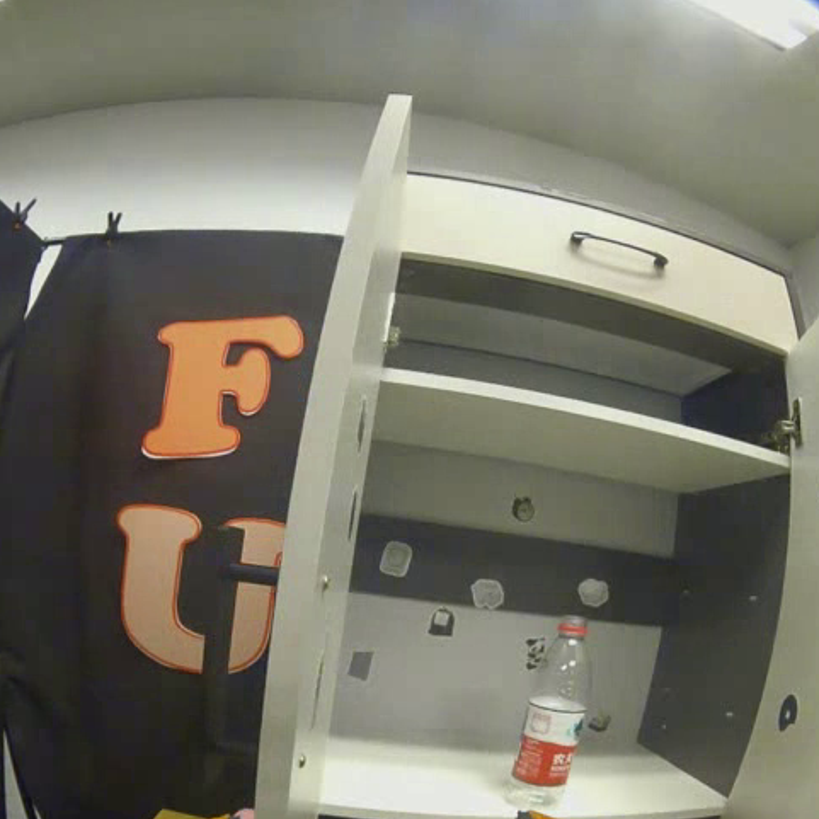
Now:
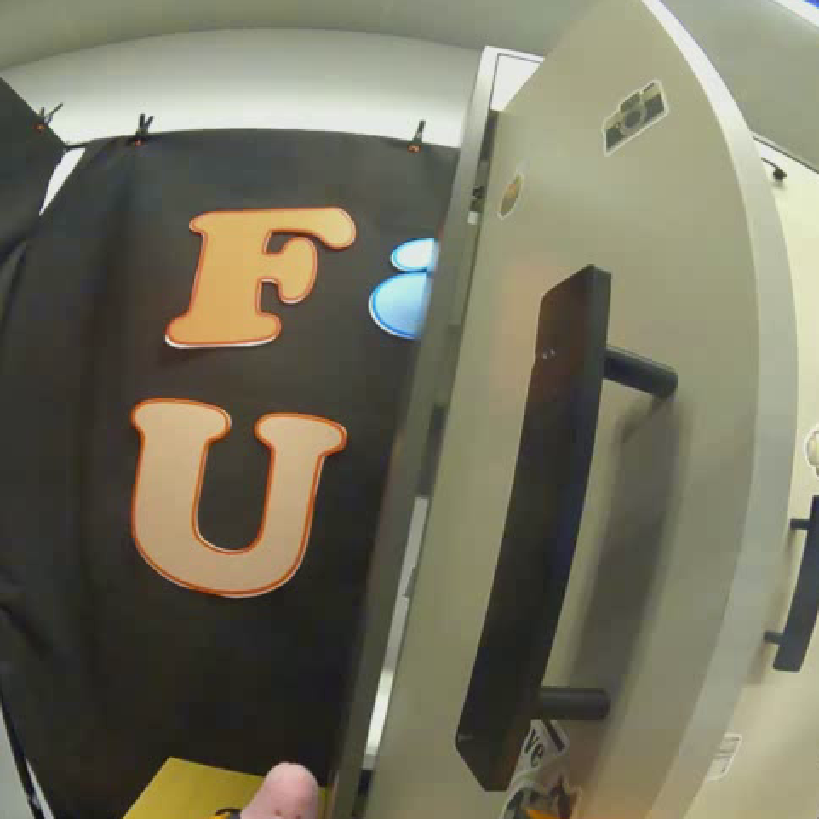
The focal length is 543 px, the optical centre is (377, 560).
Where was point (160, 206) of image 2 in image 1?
[132, 313]
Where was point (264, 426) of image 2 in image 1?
[229, 529]
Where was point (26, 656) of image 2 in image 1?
[33, 723]
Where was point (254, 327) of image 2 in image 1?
[217, 439]
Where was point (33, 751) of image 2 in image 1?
[41, 803]
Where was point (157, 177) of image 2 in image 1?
[128, 282]
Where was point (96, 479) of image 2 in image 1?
[89, 572]
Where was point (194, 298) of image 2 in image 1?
[165, 410]
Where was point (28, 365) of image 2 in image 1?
[24, 470]
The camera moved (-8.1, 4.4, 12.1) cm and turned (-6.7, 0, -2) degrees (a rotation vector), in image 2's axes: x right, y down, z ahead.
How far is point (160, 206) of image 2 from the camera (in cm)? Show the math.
Match in image 1: (132, 313)
Lens distortion: too large to triangulate
Estimated depth ≈ 72.2 cm
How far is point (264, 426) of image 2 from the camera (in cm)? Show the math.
Match in image 1: (229, 529)
Lens distortion: too large to triangulate
Estimated depth ≈ 76.1 cm
